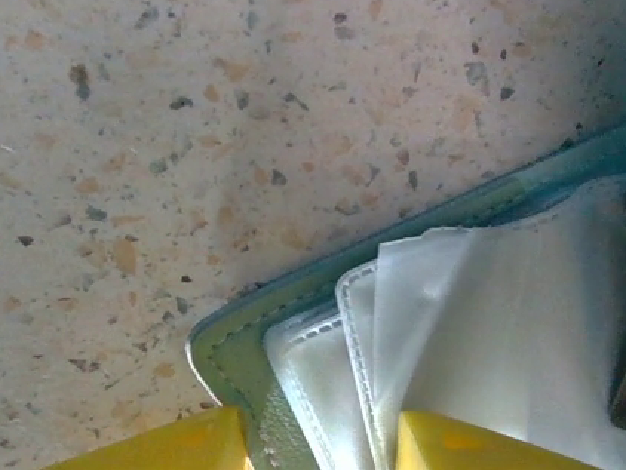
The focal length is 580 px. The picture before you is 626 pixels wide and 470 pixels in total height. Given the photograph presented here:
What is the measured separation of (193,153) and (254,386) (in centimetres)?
3.8

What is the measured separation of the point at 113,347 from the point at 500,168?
0.066 meters

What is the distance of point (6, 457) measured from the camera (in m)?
0.090

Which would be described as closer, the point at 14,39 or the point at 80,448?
the point at 14,39

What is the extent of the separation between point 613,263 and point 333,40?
0.190ft

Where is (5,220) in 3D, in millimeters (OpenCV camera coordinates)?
(-42, -2, 78)

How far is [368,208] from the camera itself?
0.089 m

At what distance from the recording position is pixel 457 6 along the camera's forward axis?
0.081 m

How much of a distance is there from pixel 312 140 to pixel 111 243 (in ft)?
0.105

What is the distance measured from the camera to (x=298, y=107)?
8.1 cm

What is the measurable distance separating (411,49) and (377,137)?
1.3cm

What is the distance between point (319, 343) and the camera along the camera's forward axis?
89 millimetres

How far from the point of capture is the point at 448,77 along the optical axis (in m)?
0.084

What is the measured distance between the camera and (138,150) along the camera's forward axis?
0.078 metres

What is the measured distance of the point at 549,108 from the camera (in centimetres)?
9.0

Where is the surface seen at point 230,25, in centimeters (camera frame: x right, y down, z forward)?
(-1.1, -2.8, 7.5)

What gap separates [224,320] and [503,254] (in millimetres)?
44

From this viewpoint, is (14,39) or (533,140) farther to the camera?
(533,140)

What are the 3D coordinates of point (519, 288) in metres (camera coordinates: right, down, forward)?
(0.033, 0.008, 0.091)

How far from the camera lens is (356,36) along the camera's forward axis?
79 mm
